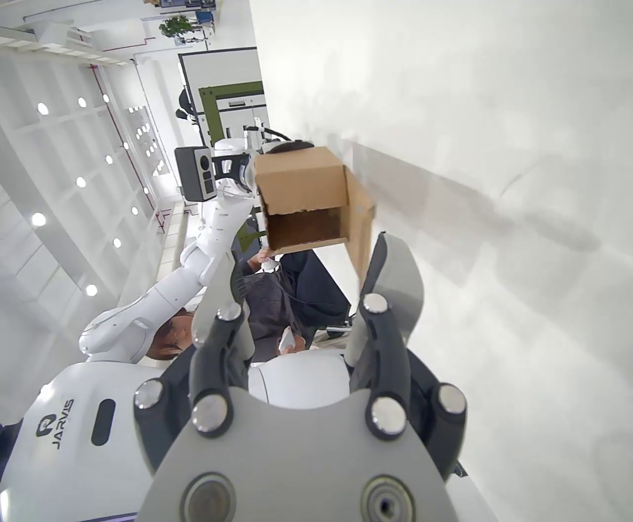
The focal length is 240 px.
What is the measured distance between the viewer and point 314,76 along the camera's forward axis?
1.063 ft

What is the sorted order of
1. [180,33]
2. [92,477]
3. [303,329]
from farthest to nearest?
[180,33] > [303,329] > [92,477]

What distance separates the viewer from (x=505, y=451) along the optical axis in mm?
179

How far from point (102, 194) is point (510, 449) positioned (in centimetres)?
759.2

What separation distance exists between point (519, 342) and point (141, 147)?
8449mm

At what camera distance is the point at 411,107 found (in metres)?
0.183

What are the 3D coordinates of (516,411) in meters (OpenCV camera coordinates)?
(0.160, 0.124, 0.162)

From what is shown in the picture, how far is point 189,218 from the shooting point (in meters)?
6.934

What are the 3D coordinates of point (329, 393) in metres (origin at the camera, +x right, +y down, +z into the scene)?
(0.043, 0.291, 0.466)

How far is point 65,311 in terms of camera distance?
4138 millimetres

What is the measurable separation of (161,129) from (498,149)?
7.846 metres

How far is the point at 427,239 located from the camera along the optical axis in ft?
0.694

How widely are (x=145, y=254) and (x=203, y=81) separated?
20.473 ft

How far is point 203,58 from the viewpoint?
4.559 feet

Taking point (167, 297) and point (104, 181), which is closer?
point (167, 297)

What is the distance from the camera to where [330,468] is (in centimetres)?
4.9

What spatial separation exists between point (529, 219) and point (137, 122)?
8.446 meters

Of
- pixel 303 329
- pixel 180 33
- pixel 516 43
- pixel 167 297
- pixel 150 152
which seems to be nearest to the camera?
pixel 516 43

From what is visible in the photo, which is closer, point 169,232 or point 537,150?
point 537,150

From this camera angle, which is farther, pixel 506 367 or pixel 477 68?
pixel 506 367

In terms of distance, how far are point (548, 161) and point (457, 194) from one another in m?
0.060

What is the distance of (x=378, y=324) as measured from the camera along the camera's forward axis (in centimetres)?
7.7

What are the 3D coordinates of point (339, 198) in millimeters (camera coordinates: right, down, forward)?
(28, -48, 218)
